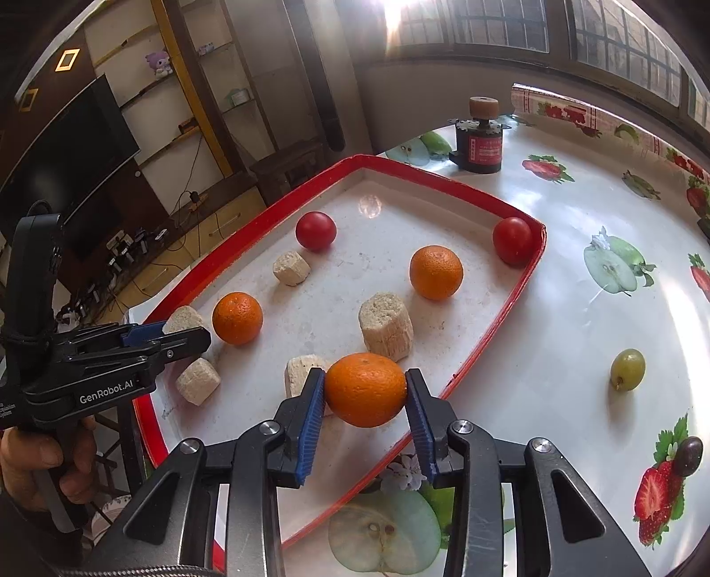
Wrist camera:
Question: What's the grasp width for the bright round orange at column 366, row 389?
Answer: About 0.033 metres.

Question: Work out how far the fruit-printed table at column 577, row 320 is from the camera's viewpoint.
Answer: About 0.147 metres.

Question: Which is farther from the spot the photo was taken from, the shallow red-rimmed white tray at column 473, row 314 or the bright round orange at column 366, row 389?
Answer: The shallow red-rimmed white tray.

